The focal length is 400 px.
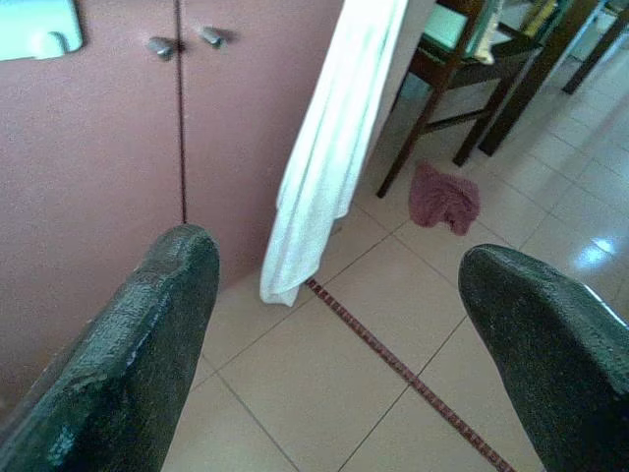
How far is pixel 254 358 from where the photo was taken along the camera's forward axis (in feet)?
2.779

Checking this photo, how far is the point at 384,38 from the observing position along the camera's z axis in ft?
1.544

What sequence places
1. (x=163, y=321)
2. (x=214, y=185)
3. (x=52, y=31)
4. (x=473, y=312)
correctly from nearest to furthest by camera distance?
(x=163, y=321)
(x=473, y=312)
(x=52, y=31)
(x=214, y=185)

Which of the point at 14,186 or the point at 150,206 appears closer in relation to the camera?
the point at 14,186

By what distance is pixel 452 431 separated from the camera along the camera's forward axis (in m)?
0.833

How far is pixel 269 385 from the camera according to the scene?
82.2 cm

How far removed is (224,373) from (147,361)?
824 millimetres

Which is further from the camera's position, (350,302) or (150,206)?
(350,302)

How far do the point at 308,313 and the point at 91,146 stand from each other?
62.6 centimetres

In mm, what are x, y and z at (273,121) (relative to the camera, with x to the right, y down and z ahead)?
(-65, -168, 596)

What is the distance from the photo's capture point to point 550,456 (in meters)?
0.069

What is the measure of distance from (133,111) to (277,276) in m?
0.439

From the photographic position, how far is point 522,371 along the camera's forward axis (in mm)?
76

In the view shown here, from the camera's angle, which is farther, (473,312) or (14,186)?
(14,186)

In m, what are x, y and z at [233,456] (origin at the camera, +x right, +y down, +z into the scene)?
(-0.157, 0.421, 0.740)

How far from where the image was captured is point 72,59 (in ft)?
1.109

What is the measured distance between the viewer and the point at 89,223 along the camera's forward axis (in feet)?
1.570

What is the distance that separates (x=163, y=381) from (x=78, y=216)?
1.541 feet

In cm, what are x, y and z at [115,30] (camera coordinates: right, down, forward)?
(-17.8, -17.9, 34.8)

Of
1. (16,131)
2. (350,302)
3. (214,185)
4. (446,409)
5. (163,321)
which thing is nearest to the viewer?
(163,321)

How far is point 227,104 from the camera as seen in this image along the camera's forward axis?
0.508 metres

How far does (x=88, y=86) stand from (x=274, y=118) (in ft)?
0.904

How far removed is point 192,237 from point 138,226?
0.504 m
